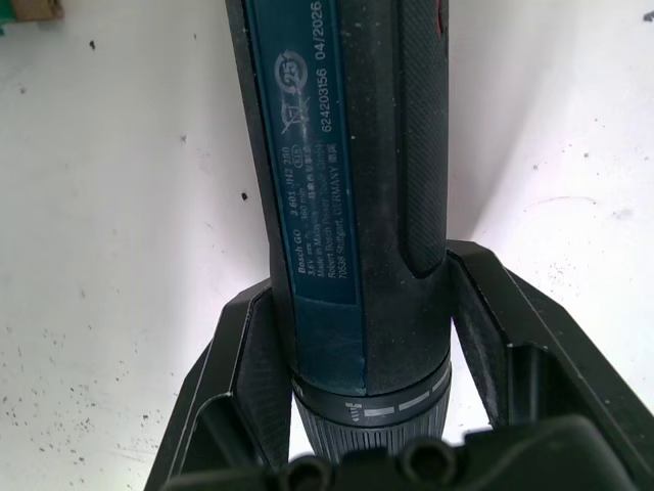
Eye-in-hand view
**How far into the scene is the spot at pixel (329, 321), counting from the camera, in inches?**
3.0 in

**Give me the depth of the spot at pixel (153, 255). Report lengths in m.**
0.112 m

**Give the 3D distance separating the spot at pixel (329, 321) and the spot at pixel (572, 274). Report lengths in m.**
0.074 m

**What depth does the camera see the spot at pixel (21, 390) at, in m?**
0.141 m

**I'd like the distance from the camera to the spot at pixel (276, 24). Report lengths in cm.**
6.0 cm

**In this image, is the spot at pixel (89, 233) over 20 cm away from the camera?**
no

